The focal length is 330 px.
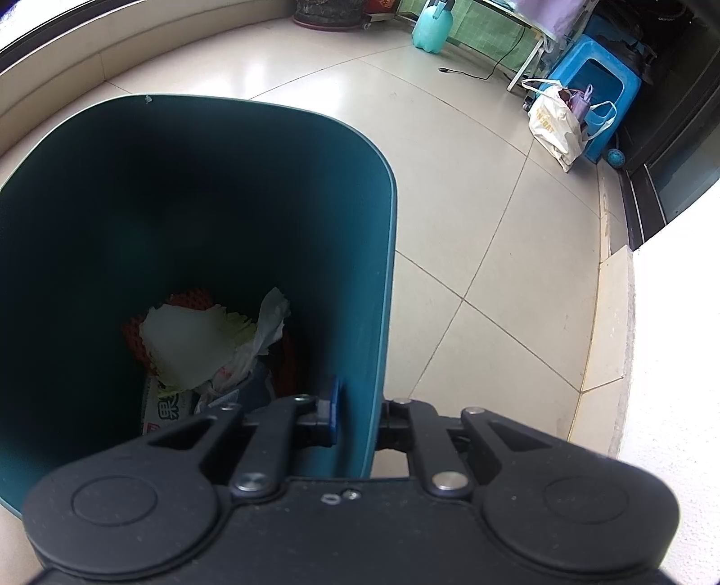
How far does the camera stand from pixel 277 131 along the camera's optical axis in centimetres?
16.2

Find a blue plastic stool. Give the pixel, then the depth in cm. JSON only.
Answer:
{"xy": [598, 76], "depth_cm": 72.2}

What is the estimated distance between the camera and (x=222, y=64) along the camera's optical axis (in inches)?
26.06

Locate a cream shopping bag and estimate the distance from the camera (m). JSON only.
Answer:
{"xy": [555, 126], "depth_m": 0.761}

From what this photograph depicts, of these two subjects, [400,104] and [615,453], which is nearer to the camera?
[615,453]

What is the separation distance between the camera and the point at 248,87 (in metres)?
0.63

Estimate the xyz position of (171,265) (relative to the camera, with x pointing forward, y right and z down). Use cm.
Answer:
(25.2, -15.8, -3.5)

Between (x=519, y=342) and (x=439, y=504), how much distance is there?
0.50 metres

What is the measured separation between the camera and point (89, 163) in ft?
0.49

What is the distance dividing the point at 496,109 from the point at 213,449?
3.790ft

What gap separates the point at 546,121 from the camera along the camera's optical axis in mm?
791

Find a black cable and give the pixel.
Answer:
[487, 78]

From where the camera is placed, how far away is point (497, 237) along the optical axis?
0.58 metres

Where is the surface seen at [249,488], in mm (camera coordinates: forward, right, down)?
(52, -20, 33)

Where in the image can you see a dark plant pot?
(328, 14)

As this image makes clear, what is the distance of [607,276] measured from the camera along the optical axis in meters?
0.58

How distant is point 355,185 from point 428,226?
40.5 centimetres

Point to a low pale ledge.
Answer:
[59,85]

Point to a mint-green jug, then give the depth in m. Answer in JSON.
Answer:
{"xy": [429, 29], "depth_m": 0.907}

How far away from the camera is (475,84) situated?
937 mm

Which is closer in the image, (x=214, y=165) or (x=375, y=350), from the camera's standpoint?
(x=375, y=350)

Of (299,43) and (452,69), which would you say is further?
(452,69)

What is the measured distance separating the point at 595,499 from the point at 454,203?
610 mm
